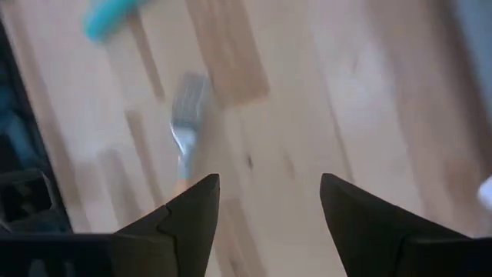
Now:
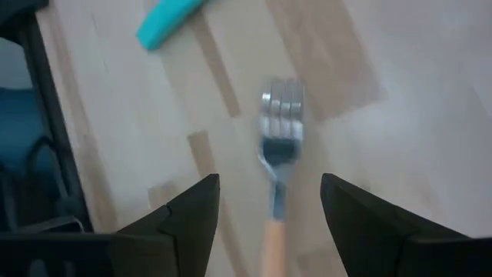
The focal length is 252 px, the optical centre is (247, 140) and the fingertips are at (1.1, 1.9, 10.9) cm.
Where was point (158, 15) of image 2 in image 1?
[98, 14]
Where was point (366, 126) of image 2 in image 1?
[254, 114]
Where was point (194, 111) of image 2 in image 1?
[130, 91]
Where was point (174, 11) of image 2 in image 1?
[110, 11]
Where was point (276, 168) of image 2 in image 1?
[183, 142]
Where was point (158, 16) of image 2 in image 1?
[98, 14]
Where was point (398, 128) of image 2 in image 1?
[276, 117]
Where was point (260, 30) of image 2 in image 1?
[182, 31]
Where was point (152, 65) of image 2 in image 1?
[98, 54]
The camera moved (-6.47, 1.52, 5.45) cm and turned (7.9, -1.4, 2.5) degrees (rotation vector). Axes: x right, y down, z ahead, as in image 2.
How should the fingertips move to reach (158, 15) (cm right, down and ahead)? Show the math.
Match in image 1: (98, 14)
Lens distortion: small
Without the rotation = (98, 14) rotated by (-7.9, 1.4, -2.5) degrees = (110, 62)
Shift in x = 110 - 158 = -48 px
Pixels from centre = 110 - 247 = -137 px
Depth = (focal length * move right - pixels from centre * move ahead) / shift = (252 * (-6.47) - (-137) * 5.45) / (-48) = (-1630.44 - (-746.65)) / (-48) = -883.79 / (-48) = 18.4 cm
Right of the camera = (x - centre x) * depth / focal length = (158 - 247) * 18.4 / 252 = -6.5 cm
Down from the camera = (y - centre y) * depth / focal length = (15 - 140) * 18.4 / 252 = -9.1 cm
Offset = (right, down, depth) - fingertips = (-6.5, -9.1, 18.4) - (1.1, 1.9, 10.9) = (-7.6, -11.0, 7.5) cm
Would the fingertips close on that exact spot? no
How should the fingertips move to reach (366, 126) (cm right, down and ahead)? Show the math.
Match in image 1: (254, 114)
Lens distortion: small
Without the rotation = (254, 114) rotated by (-7.9, 1.4, -2.5) degrees = (260, 148)
Shift in x = 260 - 366 = -106 px
Pixels from centre = 260 - 247 = 13 px
Depth = (focal length * move right - pixels from centre * move ahead) / shift = (252 * (-6.47) - 13 * 5.45) / (-106) = (-1630.44 - 70.85) / (-106) = -1701.29 / (-106) = 16.0 cm
Right of the camera = (x - centre x) * depth / focal length = (366 - 247) * 16.0 / 252 = 7.6 cm
Down from the camera = (y - centre y) * depth / focal length = (126 - 140) * 16.0 / 252 = -0.9 cm
Offset = (right, down, depth) - fingertips = (7.6, -0.9, 16.0) - (1.1, 1.9, 10.9) = (6.5, -2.8, 5.1) cm
Would the fingertips close on that exact spot? no
